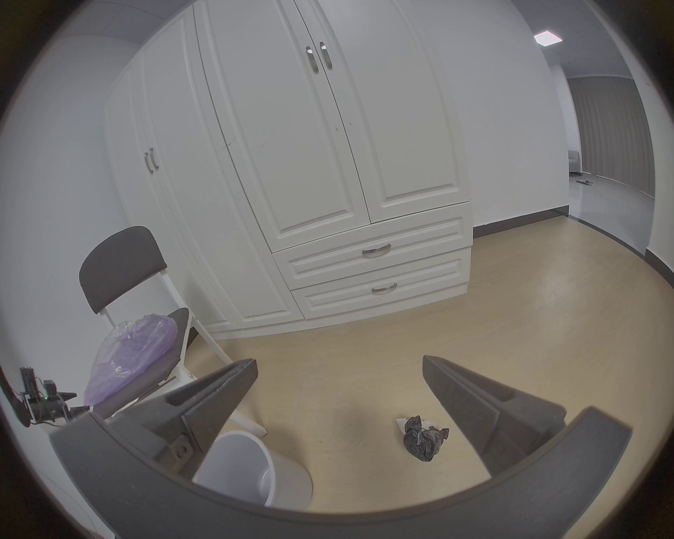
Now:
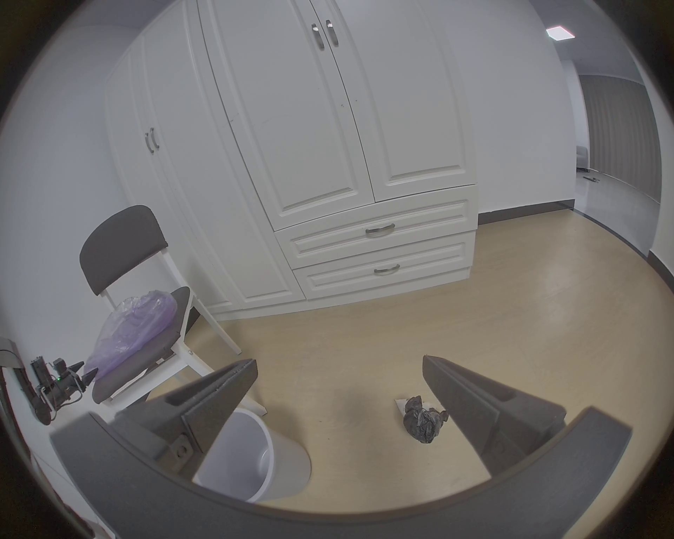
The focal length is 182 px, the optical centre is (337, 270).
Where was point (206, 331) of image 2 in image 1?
[205, 350]
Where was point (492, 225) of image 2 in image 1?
[488, 238]
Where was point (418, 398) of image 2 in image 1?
[417, 418]
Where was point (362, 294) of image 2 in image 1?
[360, 313]
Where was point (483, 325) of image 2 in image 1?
[481, 340]
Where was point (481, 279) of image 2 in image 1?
[478, 293]
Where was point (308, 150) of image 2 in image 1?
[304, 174]
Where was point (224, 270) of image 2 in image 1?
[223, 290]
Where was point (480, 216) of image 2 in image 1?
[475, 229]
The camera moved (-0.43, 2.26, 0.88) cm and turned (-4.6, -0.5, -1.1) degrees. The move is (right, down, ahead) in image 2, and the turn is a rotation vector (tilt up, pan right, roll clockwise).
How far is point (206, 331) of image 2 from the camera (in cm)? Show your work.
In image 1: (205, 350)
Lens distortion: too large to triangulate
Depth ≈ 101.0 cm
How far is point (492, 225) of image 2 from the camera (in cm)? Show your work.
In image 1: (488, 238)
Lens distortion: too large to triangulate
Depth ≈ 107.8 cm
